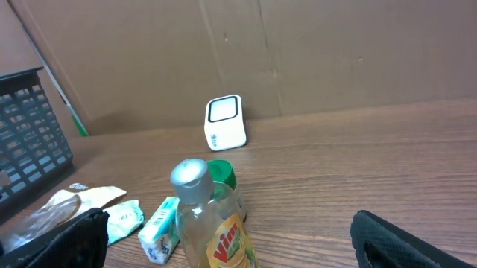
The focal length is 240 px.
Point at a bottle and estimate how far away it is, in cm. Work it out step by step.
Position in the image: (218, 246)
Opposite edges: (177, 229), (238, 208)
Apparent size = √((238 − 177)² + (229 − 208)²) = 65 px
True size ≈ 5.4 cm
Distance from the camera = focal length × true size ÷ apparent size = 240 × 5.4 ÷ 65 = 19.9 cm
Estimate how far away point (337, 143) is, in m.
0.456
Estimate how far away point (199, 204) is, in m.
0.188
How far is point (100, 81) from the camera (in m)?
0.824
